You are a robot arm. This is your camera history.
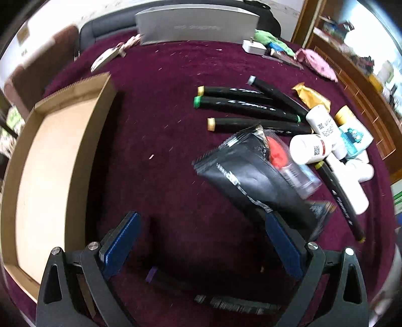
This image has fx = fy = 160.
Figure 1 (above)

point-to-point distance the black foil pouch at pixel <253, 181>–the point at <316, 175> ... 10.7 centimeters
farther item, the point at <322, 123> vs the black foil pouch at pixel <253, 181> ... the point at <322, 123>
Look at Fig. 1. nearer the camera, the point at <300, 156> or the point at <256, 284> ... the point at <256, 284>
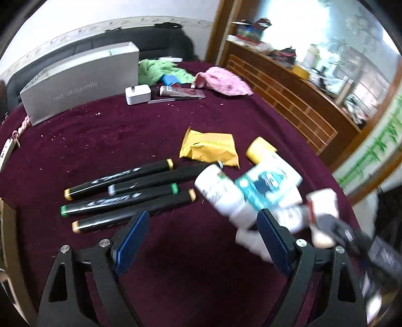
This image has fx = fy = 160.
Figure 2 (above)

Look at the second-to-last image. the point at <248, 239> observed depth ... 11.7 centimeters
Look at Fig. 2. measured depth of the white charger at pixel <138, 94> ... 25.1 centimeters
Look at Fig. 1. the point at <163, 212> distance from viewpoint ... 12.4 centimeters
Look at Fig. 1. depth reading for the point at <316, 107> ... 15.3 centimeters
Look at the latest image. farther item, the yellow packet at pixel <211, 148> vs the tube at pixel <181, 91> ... the tube
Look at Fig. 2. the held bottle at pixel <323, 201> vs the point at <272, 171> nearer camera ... the held bottle at pixel <323, 201>
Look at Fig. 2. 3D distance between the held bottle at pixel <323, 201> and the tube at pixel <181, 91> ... 32.4 centimeters
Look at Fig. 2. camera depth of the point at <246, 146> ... 25.6 centimeters
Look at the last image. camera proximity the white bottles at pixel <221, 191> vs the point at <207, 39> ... the white bottles at pixel <221, 191>
